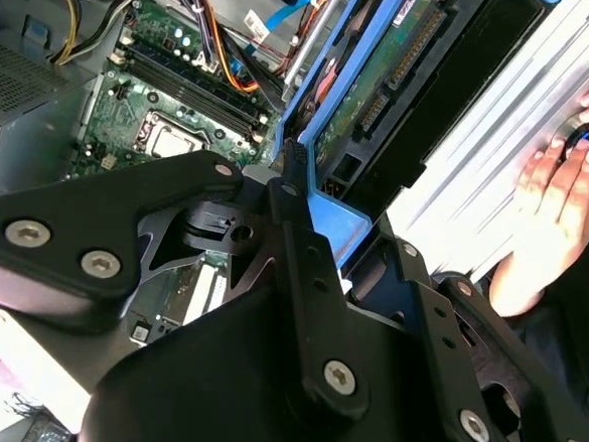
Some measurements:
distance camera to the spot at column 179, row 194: 9 centimeters
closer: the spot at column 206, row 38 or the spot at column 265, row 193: the spot at column 265, row 193
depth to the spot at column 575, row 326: 52 centimeters
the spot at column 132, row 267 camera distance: 7 centimeters
